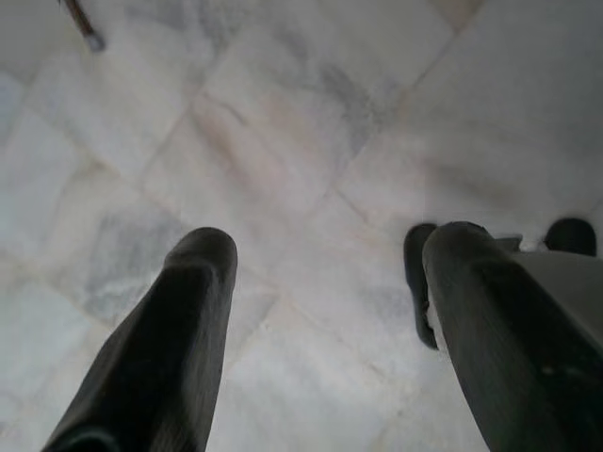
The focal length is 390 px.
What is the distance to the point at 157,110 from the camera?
0.63m

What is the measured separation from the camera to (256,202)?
0.62 m

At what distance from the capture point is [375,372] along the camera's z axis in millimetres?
609

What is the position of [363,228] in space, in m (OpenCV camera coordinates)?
(0.090, 0.005, 0.596)

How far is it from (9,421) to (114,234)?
432 millimetres

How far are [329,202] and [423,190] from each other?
0.14m

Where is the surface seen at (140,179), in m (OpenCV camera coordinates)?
(-0.277, -0.077, 0.641)

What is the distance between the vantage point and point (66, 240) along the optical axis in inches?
26.40

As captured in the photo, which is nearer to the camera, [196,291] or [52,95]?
[196,291]

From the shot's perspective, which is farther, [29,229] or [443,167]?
[29,229]

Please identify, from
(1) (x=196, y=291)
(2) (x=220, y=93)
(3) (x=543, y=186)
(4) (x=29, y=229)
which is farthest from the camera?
(4) (x=29, y=229)

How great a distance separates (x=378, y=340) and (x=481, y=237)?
0.55m

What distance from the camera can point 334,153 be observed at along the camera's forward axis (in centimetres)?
59.4

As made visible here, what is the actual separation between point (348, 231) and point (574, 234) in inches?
12.84

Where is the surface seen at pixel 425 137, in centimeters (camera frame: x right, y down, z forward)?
(18.0, -13.1, 57.3)

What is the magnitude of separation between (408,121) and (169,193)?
1.314 feet

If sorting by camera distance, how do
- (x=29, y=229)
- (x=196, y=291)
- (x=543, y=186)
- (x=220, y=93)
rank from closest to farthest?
(x=196, y=291)
(x=543, y=186)
(x=220, y=93)
(x=29, y=229)

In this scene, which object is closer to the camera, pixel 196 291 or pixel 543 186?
pixel 196 291

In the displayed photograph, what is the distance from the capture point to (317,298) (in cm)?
61.4

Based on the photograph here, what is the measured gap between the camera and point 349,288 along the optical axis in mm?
606

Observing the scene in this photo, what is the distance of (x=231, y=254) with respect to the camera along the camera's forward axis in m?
0.10

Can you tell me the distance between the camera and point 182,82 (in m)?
0.62

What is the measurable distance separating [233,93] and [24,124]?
0.38 meters
